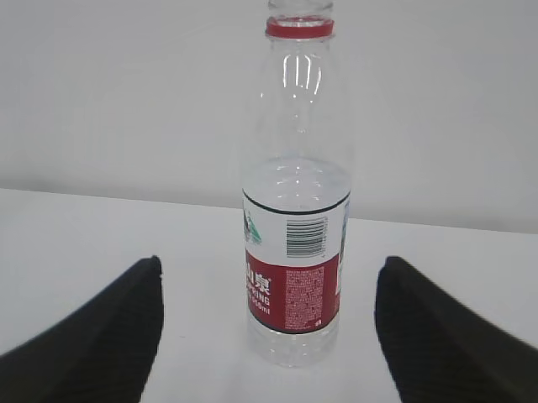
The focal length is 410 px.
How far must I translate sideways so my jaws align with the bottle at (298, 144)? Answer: Right by 2 centimeters
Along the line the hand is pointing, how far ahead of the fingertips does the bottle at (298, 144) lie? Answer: 10 centimeters
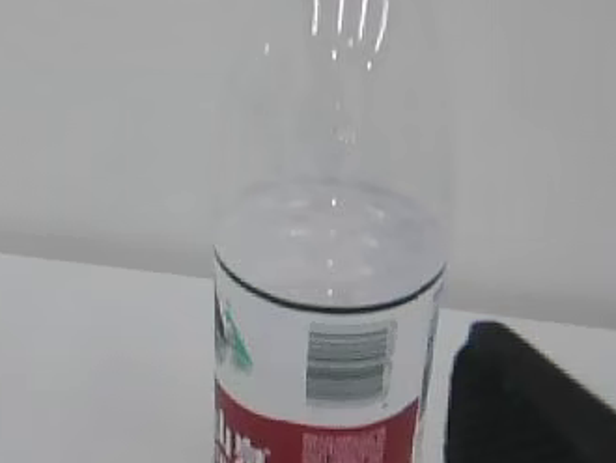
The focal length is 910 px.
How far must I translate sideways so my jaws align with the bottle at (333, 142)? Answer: Right by 3 centimeters
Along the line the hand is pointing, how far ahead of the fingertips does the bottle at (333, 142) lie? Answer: 10 centimeters
